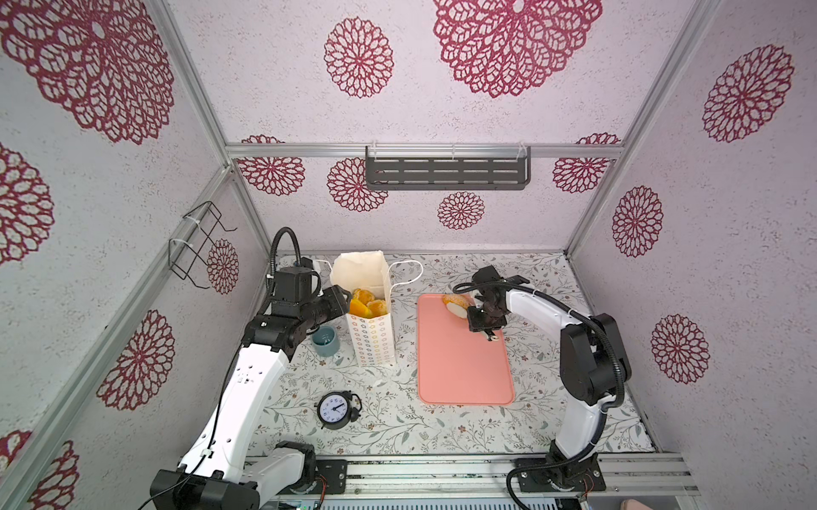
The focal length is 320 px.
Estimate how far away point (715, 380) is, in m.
0.704
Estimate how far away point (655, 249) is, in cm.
89.2
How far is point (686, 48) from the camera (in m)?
0.746
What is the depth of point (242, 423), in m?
0.423
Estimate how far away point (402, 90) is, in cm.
83.8
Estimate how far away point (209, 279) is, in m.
0.910
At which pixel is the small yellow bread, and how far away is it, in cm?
(378, 307), 88.7 cm
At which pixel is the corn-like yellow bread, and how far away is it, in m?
(364, 296), 0.960 m
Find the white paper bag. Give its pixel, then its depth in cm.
(352, 271), 90.4 cm
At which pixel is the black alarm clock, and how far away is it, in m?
(336, 410), 0.828 m
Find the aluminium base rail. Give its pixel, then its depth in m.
(379, 477), 0.771 m
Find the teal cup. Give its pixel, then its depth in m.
(326, 344), 0.906 m
